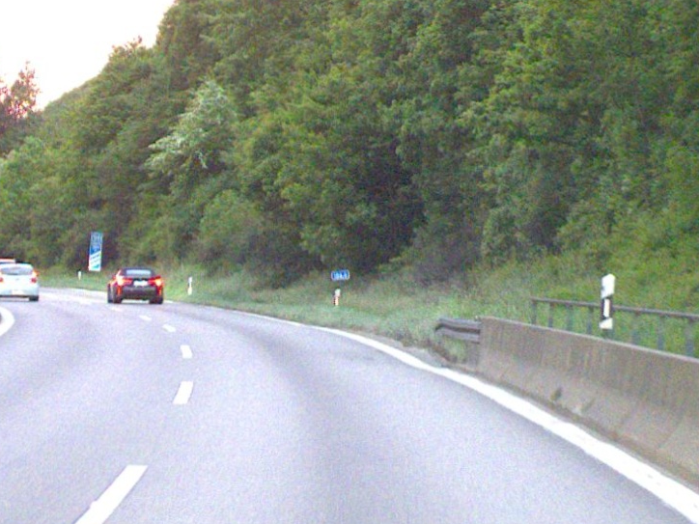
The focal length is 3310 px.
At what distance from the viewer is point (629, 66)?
239ft

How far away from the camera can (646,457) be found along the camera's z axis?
2548cm

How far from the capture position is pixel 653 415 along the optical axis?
96.1 ft

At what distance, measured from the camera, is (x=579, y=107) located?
78995 millimetres

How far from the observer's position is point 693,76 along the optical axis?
72.6m

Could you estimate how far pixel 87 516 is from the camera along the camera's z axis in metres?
19.2

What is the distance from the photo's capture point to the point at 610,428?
96.8 feet

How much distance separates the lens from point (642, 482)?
2311 centimetres
